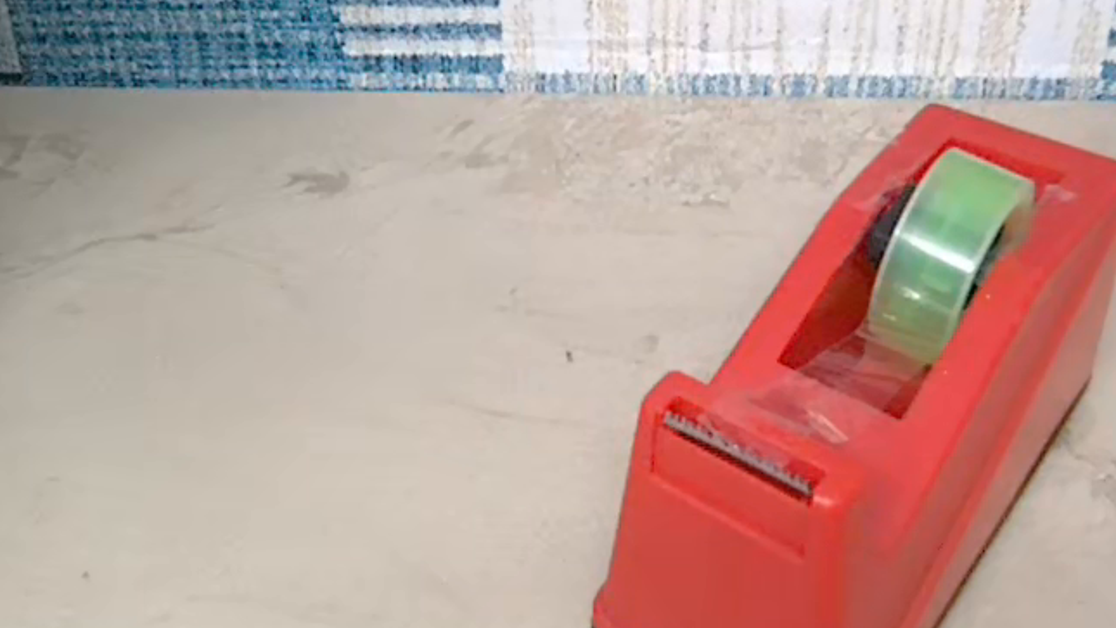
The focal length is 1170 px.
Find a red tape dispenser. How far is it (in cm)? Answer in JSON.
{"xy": [833, 471], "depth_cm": 20.6}
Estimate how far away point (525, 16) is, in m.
0.50
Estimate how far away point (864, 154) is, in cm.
43.2
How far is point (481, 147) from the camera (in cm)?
43.7
